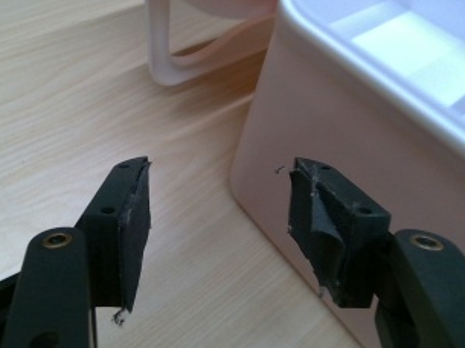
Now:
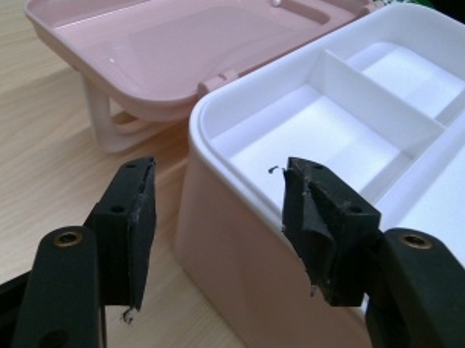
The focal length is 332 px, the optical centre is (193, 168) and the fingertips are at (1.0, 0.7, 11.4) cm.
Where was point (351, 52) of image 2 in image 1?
out of view
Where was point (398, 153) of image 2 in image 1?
out of view
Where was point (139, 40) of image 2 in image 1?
out of view
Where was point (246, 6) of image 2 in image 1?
out of view
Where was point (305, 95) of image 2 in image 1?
[389, 9]
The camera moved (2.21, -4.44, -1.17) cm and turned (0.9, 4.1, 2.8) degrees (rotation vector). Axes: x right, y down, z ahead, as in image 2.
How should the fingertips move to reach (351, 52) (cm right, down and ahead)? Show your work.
In image 1: out of view, so can't triangulate
Depth by eye ≈ 22.0 cm
Right of the camera = (x − centre x) × depth ÷ focal length = (351 − 193) × 22.0 ÷ 332 = 10.5 cm
Down from the camera = (y − centre y) × depth ÷ focal length = (52 − 168) × 22.0 ÷ 332 = -7.7 cm
Offset = (right, down, depth) − fingertips = (10.5, -7.7, 22.0) − (1.0, 0.7, 11.4) = (9.5, -8.4, 10.6) cm
If I closed now, would that point be between the fingertips? no
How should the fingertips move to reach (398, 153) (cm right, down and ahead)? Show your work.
In image 1: out of view, so can't triangulate
Depth by eye ≈ 18.0 cm
Right of the camera = (x − centre x) × depth ÷ focal length = (398 − 193) × 18.0 ÷ 332 = 11.1 cm
Down from the camera = (y − centre y) × depth ÷ focal length = (153 − 168) × 18.0 ÷ 332 = -0.8 cm
Offset = (right, down, depth) − fingertips = (11.1, -0.8, 18.0) − (1.0, 0.7, 11.4) = (10.1, -1.5, 6.6) cm
If I closed now, would that point be between the fingertips? no
